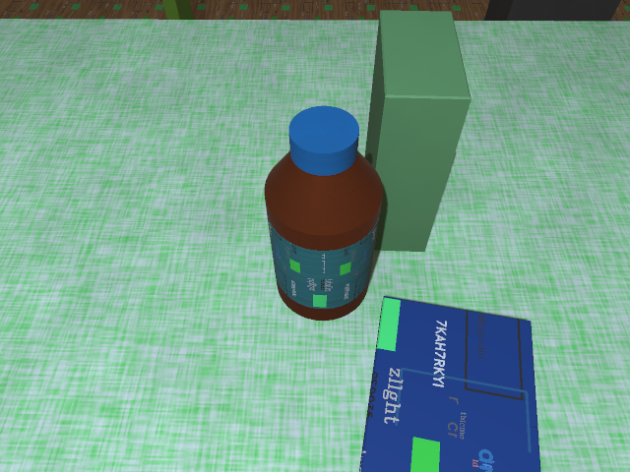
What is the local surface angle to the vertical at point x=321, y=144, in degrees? 90
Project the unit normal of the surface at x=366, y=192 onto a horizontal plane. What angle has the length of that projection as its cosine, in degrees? 33
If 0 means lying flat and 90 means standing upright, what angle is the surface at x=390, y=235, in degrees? 90
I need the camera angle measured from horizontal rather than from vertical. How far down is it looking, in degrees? 54
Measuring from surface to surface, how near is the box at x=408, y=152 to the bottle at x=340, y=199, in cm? 0.6
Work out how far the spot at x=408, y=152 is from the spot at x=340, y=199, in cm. 5.4
